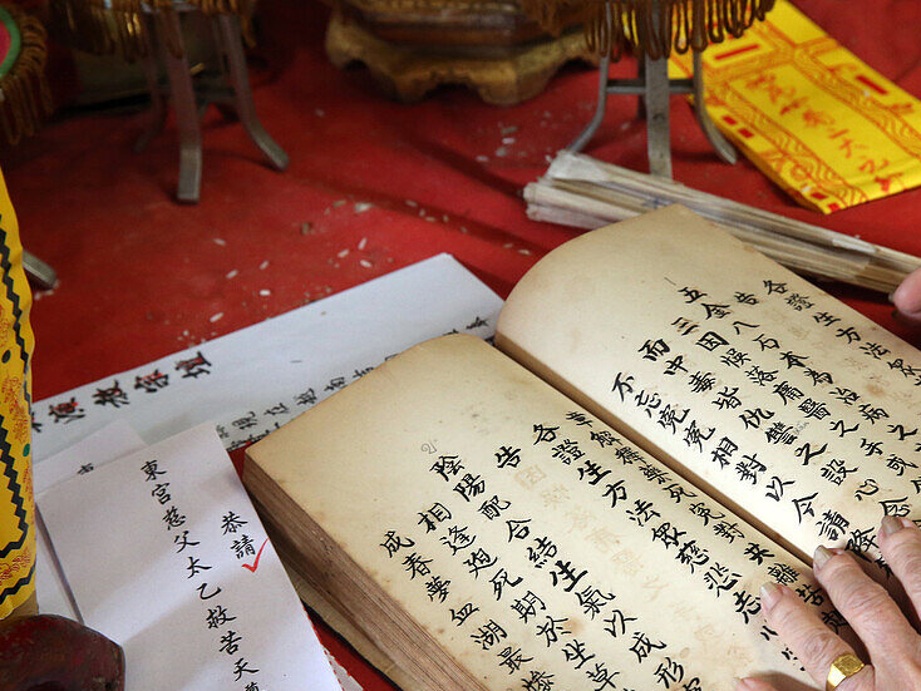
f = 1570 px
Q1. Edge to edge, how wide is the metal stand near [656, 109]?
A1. 3.4 inches

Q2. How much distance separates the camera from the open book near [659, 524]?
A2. 23.6 inches

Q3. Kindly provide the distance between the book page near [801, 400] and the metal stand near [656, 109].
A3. 12.6 inches

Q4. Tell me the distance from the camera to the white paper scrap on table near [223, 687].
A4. 23.2 inches

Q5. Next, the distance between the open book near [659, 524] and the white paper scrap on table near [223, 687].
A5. 6.9 inches

